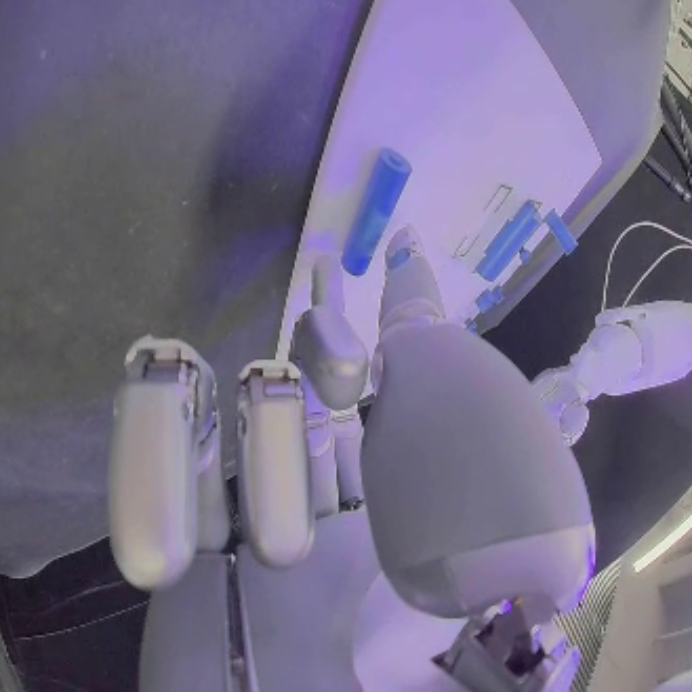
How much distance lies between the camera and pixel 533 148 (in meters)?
0.15

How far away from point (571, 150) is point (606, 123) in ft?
0.25

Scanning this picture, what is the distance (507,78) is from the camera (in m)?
0.10

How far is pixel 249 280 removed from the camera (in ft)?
0.42

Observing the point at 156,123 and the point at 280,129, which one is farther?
the point at 280,129

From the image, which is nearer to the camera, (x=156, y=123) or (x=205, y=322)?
(x=156, y=123)

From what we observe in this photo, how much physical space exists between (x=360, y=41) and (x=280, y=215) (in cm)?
6.1

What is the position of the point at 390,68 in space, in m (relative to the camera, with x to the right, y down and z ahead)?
(0.013, -0.076, 0.078)

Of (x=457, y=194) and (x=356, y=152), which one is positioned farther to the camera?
(x=457, y=194)

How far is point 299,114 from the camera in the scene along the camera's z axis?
3.20 inches

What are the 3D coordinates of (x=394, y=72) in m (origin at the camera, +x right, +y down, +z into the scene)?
(0.014, -0.076, 0.079)

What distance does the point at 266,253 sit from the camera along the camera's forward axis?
12.2 centimetres

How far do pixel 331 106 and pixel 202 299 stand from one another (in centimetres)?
8.4

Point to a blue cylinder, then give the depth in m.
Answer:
(377, 209), 0.110 m

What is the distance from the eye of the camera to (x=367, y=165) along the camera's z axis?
10.7 centimetres

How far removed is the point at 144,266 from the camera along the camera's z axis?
0.290 feet

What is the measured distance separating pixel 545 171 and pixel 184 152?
25.4 cm

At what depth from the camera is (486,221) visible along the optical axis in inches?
6.84
